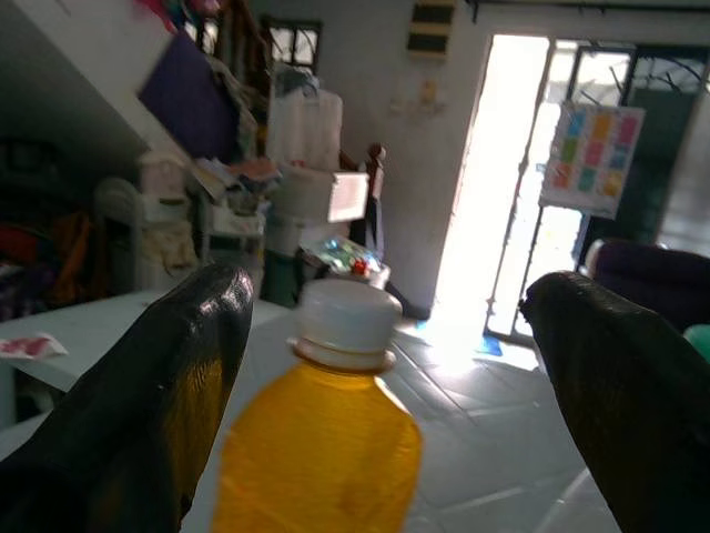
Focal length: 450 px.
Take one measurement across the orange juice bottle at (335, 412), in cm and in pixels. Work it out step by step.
Physical size ~ 5.0 cm
Endpoints: (249, 402), (415, 423)
Apparent size = sqrt((415 - 249)**2 + (423 - 402)**2) = 167 px
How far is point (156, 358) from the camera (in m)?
0.061
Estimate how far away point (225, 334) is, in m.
0.080
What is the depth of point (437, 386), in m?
0.556
